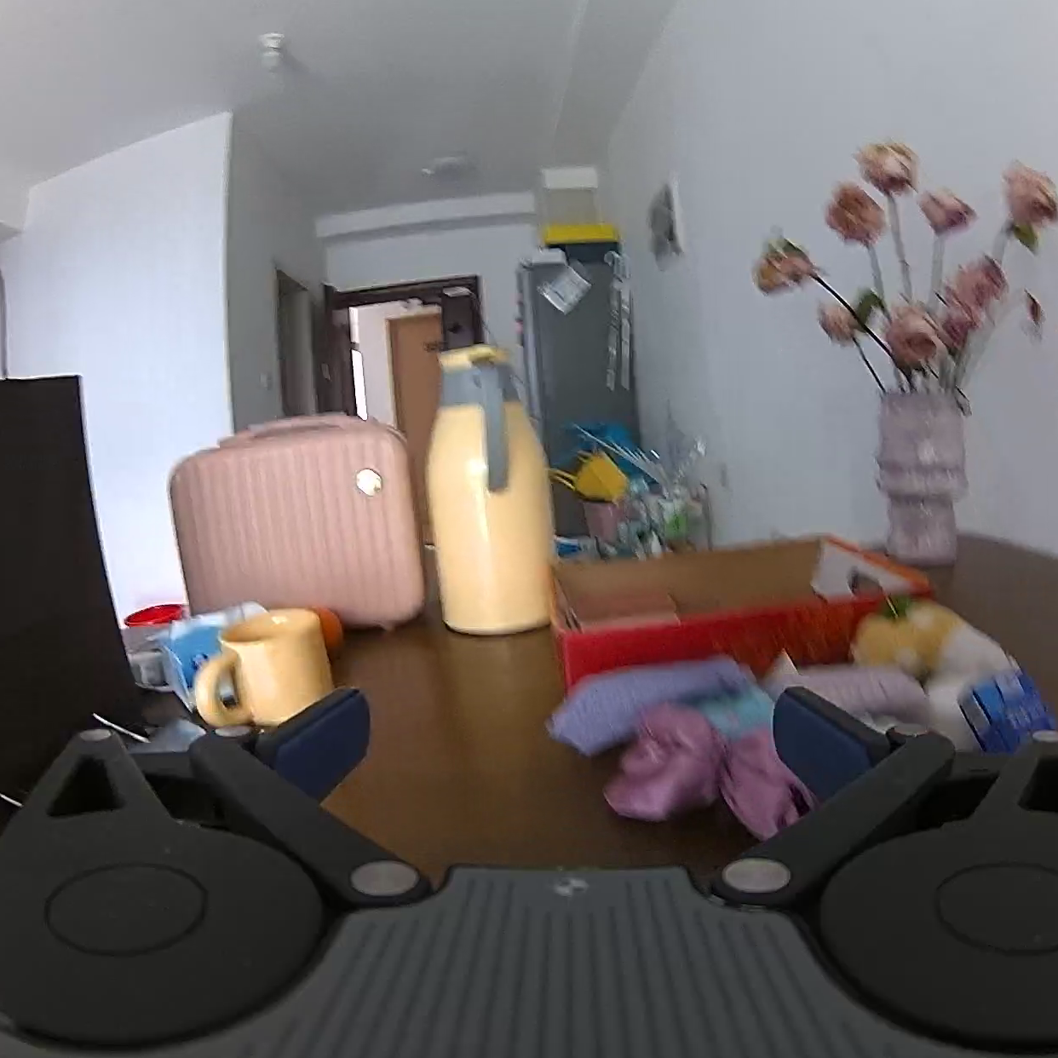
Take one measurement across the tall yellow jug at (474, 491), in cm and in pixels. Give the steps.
True span ≈ 13.3 cm
Edge pixels: (428, 497), (548, 482)
Span in the image = √((548 − 428)² + (497 − 482)²) = 121 px
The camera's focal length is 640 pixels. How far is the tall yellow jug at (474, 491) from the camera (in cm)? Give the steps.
Distance = focal length × true span / span in the image = 640 × 13.3 / 121 = 70.3 cm
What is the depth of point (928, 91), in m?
0.794
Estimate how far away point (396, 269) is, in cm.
455.9
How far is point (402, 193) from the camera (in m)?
3.962
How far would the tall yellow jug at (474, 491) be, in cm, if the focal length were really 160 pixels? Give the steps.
Distance = focal length × true span / span in the image = 160 × 13.3 / 121 = 17.6 cm
